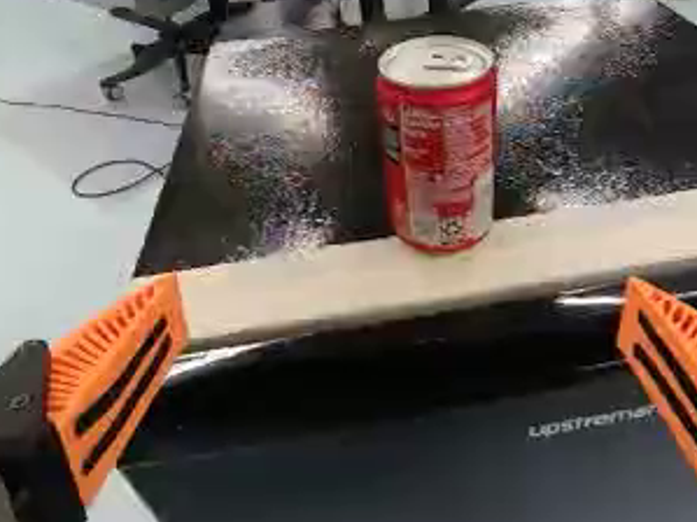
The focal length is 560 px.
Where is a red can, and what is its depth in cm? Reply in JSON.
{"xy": [437, 80], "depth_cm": 24.5}
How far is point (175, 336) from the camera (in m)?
0.181
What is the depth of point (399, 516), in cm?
31.2
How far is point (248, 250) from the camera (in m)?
0.319
